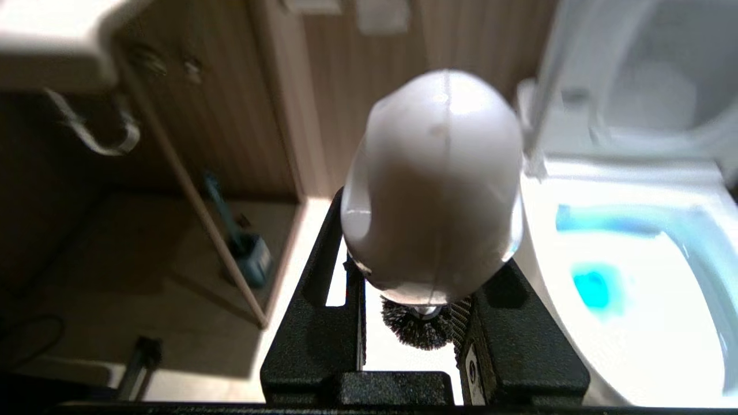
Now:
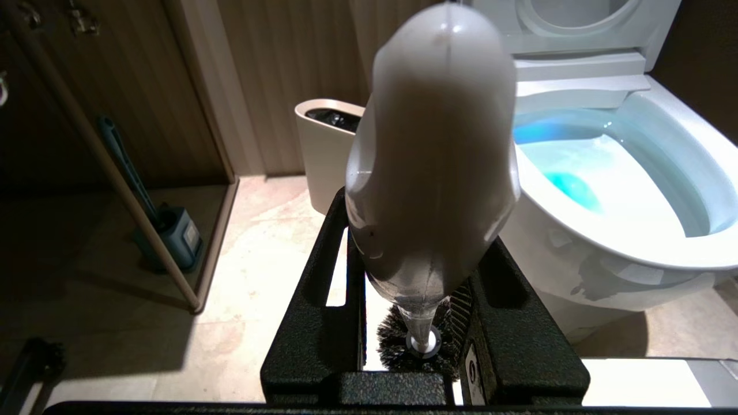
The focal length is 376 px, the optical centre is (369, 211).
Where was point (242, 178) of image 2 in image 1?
[310, 200]
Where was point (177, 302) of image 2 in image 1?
[248, 316]
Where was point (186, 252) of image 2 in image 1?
[259, 275]
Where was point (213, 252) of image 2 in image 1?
[280, 272]
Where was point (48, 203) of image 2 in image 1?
[150, 203]
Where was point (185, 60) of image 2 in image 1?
[272, 105]
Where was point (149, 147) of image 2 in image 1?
[234, 167]
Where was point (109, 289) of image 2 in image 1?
[195, 294]
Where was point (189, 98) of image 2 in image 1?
[272, 134]
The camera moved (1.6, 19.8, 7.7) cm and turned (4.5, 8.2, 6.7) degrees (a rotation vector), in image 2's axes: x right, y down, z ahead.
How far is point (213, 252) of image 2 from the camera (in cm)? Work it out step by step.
In image 1: (280, 272)
Lens distortion: small
Corrected for the turn = (280, 272) rotated by (-4.5, -8.2, -6.7) degrees = (229, 320)
Shift in y = 320 - 252 = 68 px
Pixels from centre = 320 - 211 = 109 px
Depth = (focal length × move down - pixels from centre × move ahead) / shift = (376 × 19.8 - 109 × 7.7) / 68 = (7444.8 - 839.3) / 68 = 6605.5 / 68 = 97.1 cm
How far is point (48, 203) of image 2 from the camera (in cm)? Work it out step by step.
In image 1: (150, 203)
Lens distortion: small
Corrected for the turn = (150, 203) rotated by (-4.5, -8.2, -6.7) degrees = (72, 265)
Shift in y = 265 - 203 = 62 px
Pixels from centre = 265 - 211 = 54 px
Depth = (focal length × move down - pixels from centre × move ahead) / shift = (376 × 19.8 - 54 × 7.7) / 62 = (7444.8 - 415.8) / 62 = 7029 / 62 = 113.4 cm
